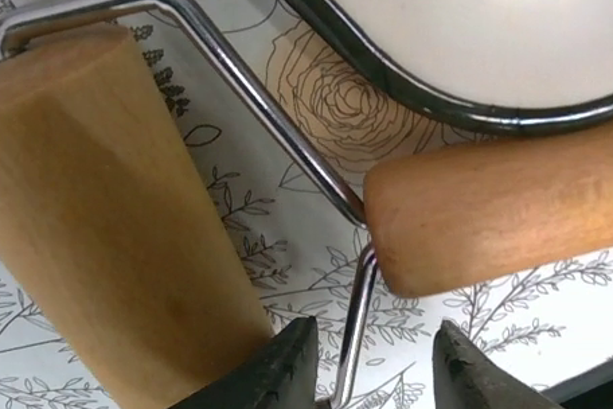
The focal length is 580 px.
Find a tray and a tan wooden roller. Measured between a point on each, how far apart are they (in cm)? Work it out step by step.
Tray: pixel (422, 2), depth ~ 10.6 cm
Tan wooden roller: pixel (39, 133), depth ~ 8.7 cm
Gap in the image plane ~ 6.6 cm
Depth gap = 10.6 - 8.7 = 1.9 cm
Distance = sqrt(gap in the image plane**2 + depth gap**2) = sqrt(6.6**2 + 1.9**2) = 6.9 cm
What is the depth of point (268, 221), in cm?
14.3
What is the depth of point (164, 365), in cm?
11.7
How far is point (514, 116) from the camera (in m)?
0.104
